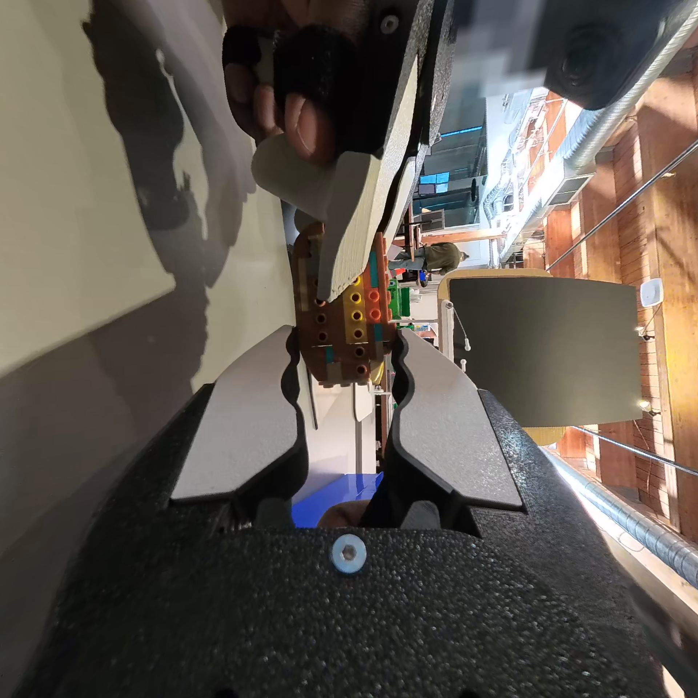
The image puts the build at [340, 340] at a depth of one hundred thirty millimetres.
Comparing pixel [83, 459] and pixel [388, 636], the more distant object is pixel [83, 459].
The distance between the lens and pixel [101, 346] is one hundred thirteen millimetres.
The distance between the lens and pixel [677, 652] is two thousand one hundred ninety-seven millimetres.
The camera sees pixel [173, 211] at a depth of one hundred forty-six millimetres.
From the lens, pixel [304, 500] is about two hundred eighty-two millimetres away.
